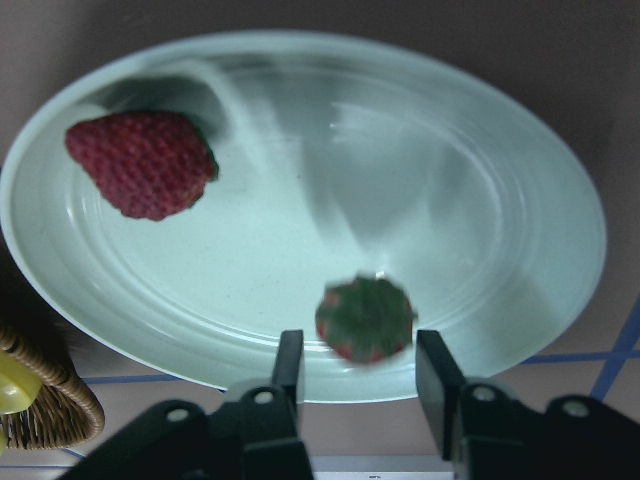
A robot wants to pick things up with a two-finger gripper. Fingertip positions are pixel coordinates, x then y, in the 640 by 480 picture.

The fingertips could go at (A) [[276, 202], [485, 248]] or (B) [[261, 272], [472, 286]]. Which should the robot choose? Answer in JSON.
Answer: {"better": "B", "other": "misses"}

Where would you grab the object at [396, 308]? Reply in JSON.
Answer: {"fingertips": [[302, 263], [427, 295]]}

